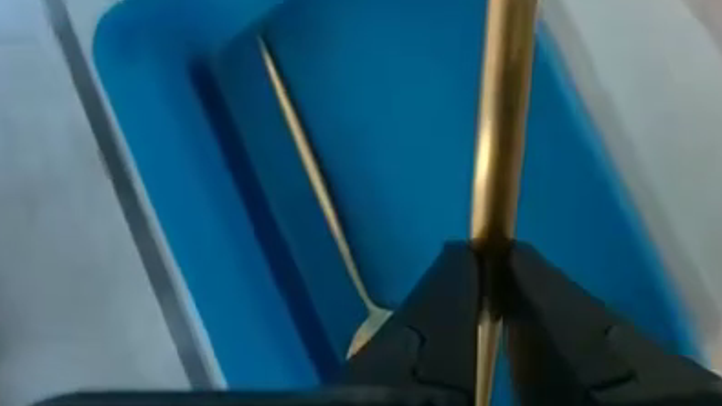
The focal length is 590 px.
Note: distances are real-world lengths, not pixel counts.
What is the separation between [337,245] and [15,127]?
6.044 feet

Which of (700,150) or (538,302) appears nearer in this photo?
(538,302)

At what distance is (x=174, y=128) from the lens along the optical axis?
11.93 inches

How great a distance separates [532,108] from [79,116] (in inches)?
66.35

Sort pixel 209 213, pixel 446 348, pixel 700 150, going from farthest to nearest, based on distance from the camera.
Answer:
1. pixel 209 213
2. pixel 700 150
3. pixel 446 348

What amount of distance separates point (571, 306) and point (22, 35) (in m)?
2.011

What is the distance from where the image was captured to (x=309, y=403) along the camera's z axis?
36mm

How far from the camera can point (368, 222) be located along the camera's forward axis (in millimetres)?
298

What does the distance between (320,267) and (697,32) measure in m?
0.206

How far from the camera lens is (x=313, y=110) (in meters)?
0.304

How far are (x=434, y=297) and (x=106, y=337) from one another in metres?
1.879

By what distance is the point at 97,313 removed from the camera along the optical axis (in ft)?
5.851

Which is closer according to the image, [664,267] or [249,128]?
[664,267]

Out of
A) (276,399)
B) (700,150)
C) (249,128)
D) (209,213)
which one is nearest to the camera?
(276,399)

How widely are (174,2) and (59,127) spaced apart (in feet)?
5.423

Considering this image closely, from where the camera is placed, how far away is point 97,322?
5.870ft

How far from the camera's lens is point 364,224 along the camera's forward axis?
299mm

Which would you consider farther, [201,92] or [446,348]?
[201,92]

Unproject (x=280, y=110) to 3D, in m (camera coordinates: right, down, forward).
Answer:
(-0.041, -0.048, 0.313)

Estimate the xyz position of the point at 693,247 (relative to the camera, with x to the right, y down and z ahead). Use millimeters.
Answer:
(133, 18, 224)

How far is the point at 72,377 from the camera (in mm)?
1886

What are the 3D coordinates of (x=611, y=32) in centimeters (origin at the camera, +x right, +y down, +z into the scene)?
(10.2, -7.0, 22.8)

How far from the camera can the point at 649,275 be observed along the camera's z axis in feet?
0.770
